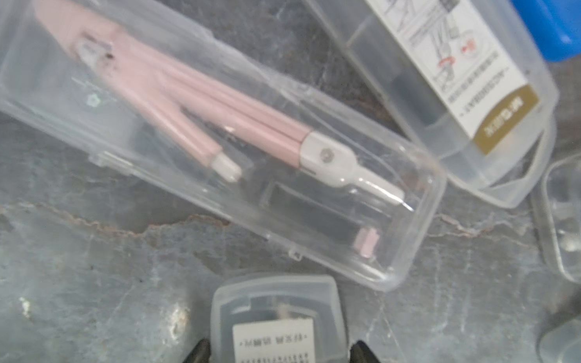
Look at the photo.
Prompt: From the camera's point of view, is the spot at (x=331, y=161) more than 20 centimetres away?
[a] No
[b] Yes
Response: a

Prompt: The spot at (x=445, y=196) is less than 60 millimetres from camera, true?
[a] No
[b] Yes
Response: a

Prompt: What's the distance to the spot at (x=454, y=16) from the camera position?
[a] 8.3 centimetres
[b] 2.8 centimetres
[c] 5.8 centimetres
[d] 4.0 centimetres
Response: a

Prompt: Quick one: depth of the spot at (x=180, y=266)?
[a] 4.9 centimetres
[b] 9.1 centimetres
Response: b

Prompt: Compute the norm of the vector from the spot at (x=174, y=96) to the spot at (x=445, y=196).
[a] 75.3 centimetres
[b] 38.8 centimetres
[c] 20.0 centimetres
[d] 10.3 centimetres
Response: d

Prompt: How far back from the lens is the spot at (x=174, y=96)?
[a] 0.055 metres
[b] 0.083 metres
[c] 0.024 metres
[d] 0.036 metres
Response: b

